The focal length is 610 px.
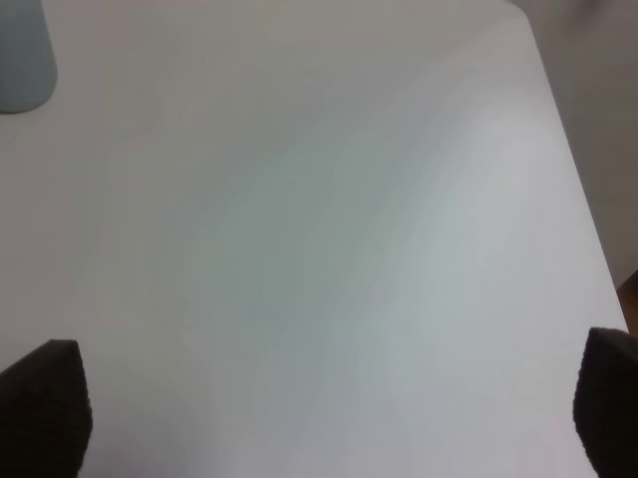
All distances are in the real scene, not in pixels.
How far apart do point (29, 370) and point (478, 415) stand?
0.303 meters

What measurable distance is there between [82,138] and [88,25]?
11.3cm

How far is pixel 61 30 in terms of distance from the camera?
0.455 m

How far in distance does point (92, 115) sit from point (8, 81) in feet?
0.195

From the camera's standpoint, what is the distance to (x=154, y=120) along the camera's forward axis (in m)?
0.425

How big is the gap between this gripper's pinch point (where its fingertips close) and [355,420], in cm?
23.1

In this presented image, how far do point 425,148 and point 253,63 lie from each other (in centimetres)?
14.9

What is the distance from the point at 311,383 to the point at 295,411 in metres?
0.018

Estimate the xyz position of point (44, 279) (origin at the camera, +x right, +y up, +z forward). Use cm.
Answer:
(-15.6, -2.2, 34.6)

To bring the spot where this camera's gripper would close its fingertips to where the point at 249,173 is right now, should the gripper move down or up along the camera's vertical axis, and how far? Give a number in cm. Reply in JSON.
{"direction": "up", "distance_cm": 7.5}

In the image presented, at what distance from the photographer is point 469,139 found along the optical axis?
0.476 metres

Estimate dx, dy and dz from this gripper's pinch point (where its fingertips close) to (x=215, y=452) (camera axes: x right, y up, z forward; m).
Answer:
(-0.057, -0.080, 0.196)

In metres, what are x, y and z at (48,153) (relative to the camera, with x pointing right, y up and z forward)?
(-0.175, 0.055, 0.393)

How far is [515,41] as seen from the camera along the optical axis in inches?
21.88

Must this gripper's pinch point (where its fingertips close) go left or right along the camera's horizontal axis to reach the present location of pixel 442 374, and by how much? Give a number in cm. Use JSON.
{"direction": "right", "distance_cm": 7.0}

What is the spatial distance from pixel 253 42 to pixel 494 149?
0.209 meters

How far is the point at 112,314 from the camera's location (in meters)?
0.343

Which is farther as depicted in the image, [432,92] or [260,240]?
[432,92]

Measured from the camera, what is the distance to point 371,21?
0.533m

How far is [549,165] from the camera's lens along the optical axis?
1.555ft

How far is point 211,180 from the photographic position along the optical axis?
40.7 centimetres

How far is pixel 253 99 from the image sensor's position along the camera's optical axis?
17.91 inches

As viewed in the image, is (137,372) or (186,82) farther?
(186,82)

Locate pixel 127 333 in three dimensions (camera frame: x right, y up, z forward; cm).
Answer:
(-10.8, -5.2, 33.9)
